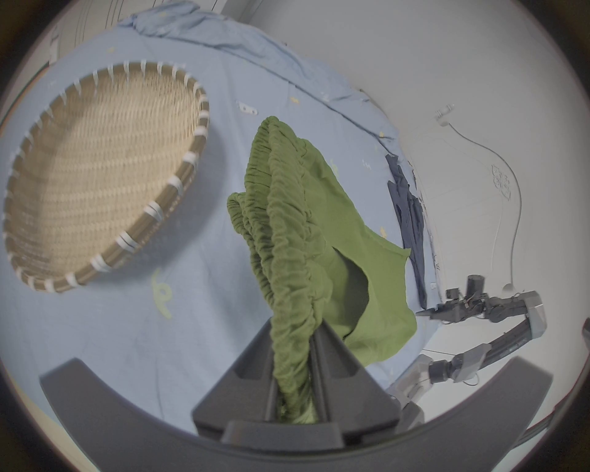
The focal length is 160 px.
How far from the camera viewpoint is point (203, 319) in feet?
0.49

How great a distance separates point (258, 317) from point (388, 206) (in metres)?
0.53

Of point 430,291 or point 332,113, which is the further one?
point 430,291

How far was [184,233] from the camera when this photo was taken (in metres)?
0.16

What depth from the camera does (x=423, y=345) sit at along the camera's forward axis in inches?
17.78

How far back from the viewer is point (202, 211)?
0.18m

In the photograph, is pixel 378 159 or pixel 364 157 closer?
pixel 364 157

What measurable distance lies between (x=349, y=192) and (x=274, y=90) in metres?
0.34

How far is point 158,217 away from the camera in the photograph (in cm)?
9.3

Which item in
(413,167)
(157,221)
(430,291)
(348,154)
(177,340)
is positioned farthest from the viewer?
(413,167)

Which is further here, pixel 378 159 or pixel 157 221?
pixel 378 159

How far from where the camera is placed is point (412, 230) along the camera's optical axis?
1.905 feet

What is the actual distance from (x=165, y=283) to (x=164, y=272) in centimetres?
1.2

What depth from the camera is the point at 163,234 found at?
5.77 inches

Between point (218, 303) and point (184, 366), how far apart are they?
0.277 feet

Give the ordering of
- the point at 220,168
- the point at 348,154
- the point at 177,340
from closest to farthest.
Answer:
the point at 177,340 → the point at 220,168 → the point at 348,154

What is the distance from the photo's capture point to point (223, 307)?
0.539 ft

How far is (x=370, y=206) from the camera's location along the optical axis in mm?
414

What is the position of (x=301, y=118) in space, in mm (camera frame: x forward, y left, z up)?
(351, -18, 302)

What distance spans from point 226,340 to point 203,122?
233 mm

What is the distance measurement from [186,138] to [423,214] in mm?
1162

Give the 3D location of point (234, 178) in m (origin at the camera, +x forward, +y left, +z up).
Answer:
(0.212, 0.086, 0.083)

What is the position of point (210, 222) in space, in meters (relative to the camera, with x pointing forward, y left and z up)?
(0.180, 0.104, 0.017)
